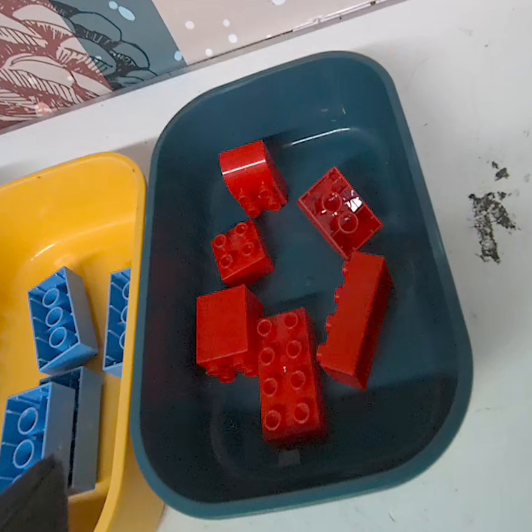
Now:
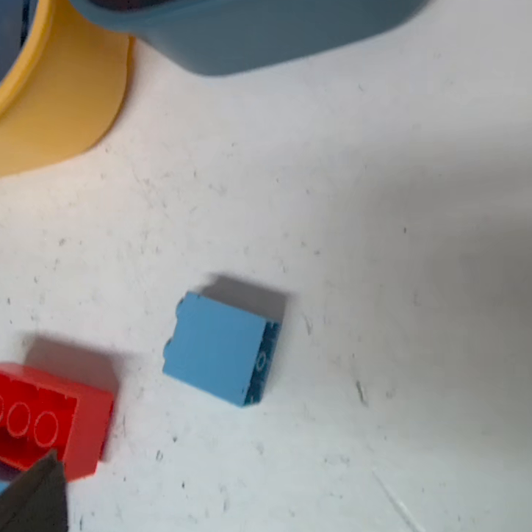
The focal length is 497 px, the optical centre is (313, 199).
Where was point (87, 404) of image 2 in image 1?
out of view
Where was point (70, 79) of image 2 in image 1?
[128, 526]
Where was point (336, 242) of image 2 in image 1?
out of view
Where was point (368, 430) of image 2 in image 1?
out of view
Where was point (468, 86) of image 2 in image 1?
[485, 526]
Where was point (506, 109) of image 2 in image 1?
out of view
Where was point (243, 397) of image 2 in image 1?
out of view
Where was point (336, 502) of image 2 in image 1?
out of view
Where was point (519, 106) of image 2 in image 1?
out of view
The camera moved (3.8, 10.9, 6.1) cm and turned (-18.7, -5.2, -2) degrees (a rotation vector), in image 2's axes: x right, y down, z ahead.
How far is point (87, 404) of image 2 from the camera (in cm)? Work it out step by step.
Match in image 1: out of view, so can't triangulate
Depth ≈ 20.1 cm
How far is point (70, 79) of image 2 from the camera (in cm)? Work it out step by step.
Match in image 1: (128, 526)
Lens distortion: small, but non-square pixels can throw off triangulation
Depth ≈ 21.7 cm
